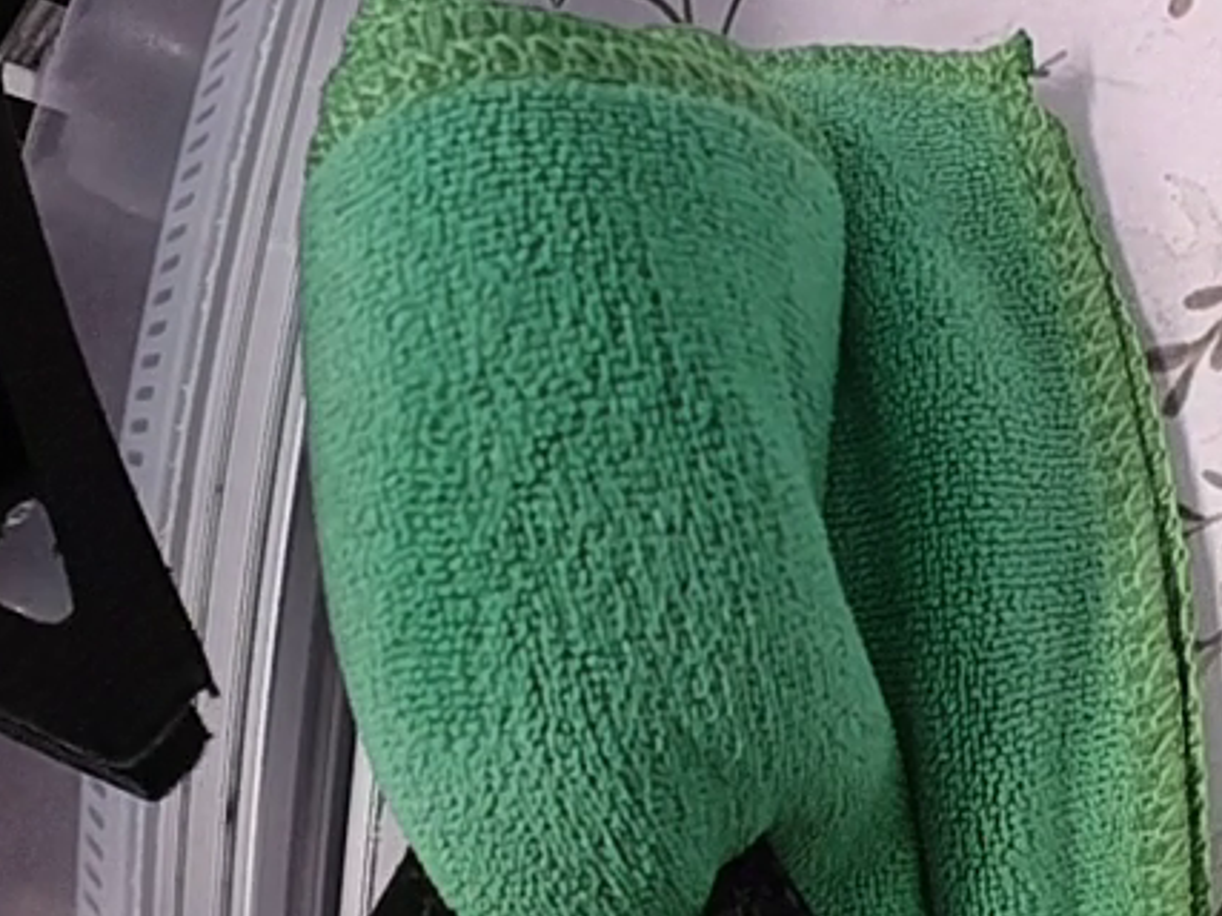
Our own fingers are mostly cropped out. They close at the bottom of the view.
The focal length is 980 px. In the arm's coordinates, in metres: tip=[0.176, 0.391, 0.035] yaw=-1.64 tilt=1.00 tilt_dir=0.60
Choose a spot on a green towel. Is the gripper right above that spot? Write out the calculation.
Green towel: pixel (742, 493)
Spot straight below the gripper: (780, 817)
Offset right in the image ~ 0.029 m (as if seen from straight overhead; perspective puts the point's pixel left of the landing spot)
Offset up in the image ~ 0.036 m
Image right, in the arm's axes = (cos(yaw), sin(yaw)) = (cos(-1.64), sin(-1.64)) = (-0.069, -0.998)
Image up, in the arm's axes = (-sin(yaw), cos(yaw)) = (0.998, -0.069)
Move = offset right * image right + offset up * image up = 0.029 * (-0.069, -0.998) + 0.036 * (0.998, -0.069) = (0.034, -0.031) m
Goal = tip + move = (0.176, 0.391) + (0.034, -0.031) = (0.210, 0.360) m
Distance to move = sqrt(0.034**2 + (-0.031)**2) = 0.046 m
Lined up (within 0.02 m)? 0.046 >= 0.02, so no
